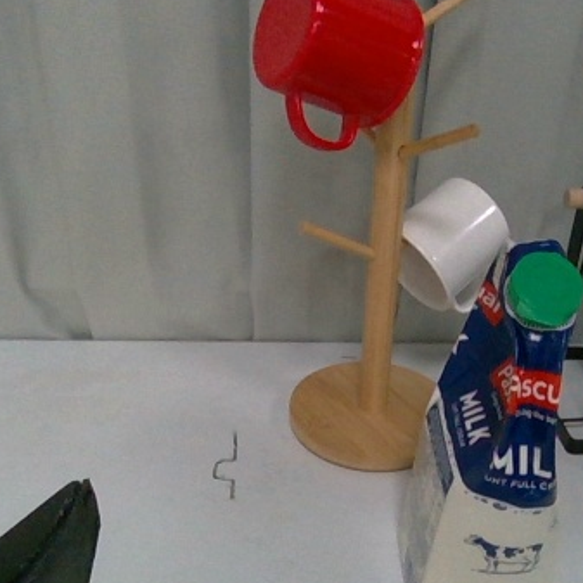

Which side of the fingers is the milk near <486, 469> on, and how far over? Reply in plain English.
7.2 centimetres right, roughly.

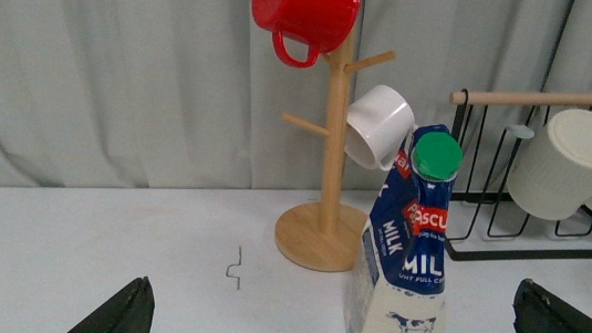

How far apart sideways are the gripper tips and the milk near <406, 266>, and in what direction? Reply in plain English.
Around 7.5 centimetres right.

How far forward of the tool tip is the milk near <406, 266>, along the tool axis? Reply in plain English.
Around 15.9 centimetres to go.

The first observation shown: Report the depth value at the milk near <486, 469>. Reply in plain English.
I'd estimate 30.4 centimetres.

